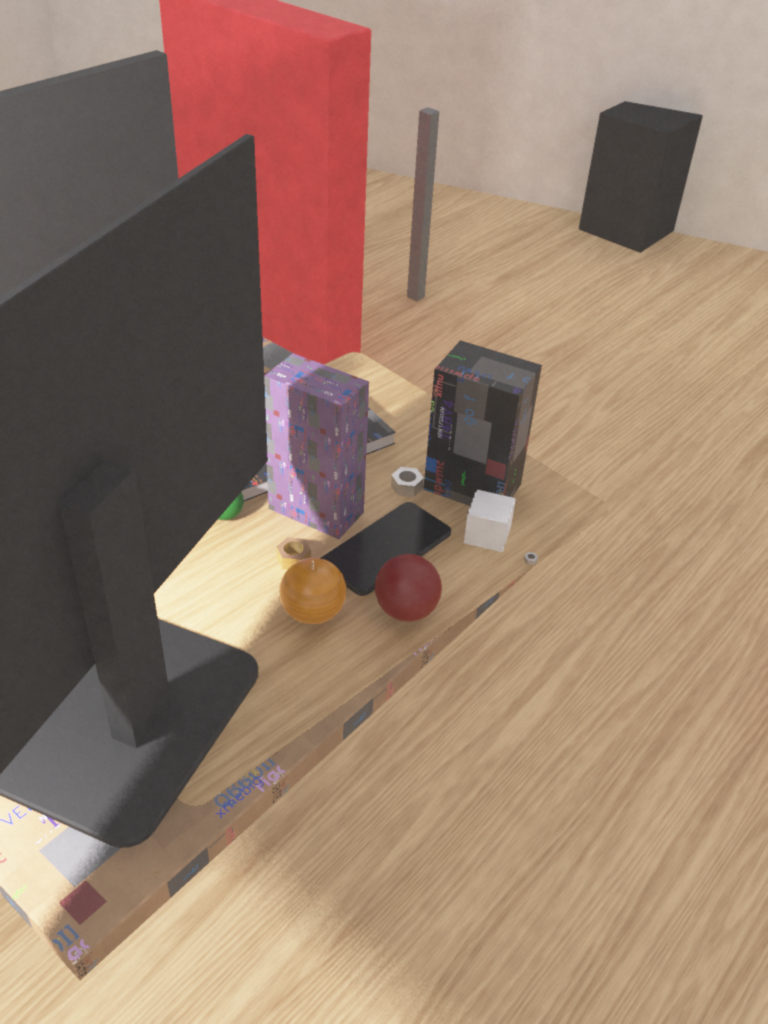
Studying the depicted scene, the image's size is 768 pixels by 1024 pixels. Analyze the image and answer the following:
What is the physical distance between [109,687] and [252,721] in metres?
0.143

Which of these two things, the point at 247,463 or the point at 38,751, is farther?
the point at 247,463

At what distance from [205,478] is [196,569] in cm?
17.9

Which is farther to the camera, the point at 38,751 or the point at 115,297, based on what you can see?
the point at 38,751

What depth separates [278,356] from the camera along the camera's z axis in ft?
4.440

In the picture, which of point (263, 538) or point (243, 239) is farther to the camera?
point (263, 538)

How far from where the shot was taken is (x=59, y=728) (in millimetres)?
870

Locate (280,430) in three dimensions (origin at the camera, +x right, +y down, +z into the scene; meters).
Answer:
(-0.107, -0.084, 1.030)

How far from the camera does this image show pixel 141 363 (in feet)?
2.412

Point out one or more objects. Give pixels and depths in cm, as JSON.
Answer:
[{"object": "nut", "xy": [407, 481], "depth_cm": 116.2}, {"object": "cube", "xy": [489, 520], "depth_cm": 105.5}]

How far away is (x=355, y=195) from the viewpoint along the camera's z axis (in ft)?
8.194

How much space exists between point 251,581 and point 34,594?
35.2 centimetres

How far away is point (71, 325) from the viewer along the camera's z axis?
2.114 ft

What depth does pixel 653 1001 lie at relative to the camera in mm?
1627

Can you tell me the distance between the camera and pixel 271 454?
105.9 cm

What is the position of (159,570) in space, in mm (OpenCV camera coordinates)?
(-194, 51, 859)

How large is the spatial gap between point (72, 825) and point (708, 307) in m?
3.056

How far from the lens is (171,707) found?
0.893m
